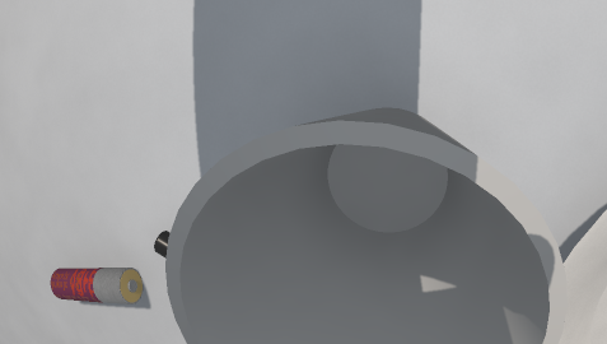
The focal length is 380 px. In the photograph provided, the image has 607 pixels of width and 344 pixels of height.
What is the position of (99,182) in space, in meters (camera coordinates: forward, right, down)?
(0.172, -0.101, 0.004)

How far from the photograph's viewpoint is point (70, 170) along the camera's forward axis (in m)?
0.176

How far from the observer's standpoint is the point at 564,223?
11.9 centimetres

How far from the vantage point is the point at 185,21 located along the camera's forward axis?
0.446 feet

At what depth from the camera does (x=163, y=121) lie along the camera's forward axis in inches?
5.96

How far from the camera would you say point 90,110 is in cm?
16.1

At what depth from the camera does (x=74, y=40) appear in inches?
6.01

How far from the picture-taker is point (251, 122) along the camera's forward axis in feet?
0.462

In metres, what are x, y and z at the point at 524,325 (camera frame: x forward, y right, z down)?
(0.056, 0.039, 0.027)

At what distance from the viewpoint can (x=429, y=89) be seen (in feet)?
0.394

